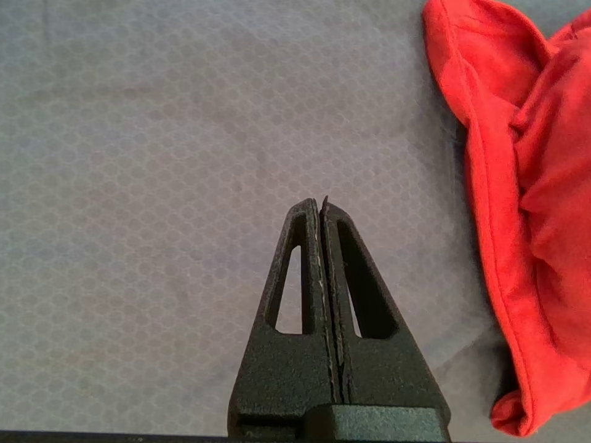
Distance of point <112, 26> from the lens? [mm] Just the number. 197
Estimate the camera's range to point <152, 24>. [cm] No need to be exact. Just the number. 20
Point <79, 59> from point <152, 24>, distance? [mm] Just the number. 41
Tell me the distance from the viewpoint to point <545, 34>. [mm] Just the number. 282
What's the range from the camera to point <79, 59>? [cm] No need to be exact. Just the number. 19
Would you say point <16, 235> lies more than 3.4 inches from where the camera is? yes
